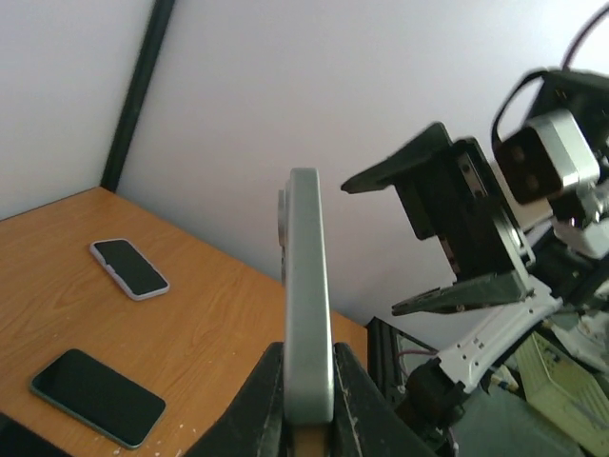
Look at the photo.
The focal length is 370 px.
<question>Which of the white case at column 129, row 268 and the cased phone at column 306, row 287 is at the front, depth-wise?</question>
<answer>cased phone</answer>
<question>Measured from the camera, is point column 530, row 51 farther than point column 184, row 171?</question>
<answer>Nope.</answer>
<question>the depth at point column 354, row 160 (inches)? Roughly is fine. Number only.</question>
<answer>31</answer>
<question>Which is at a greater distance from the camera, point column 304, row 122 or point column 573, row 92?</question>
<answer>point column 304, row 122</answer>
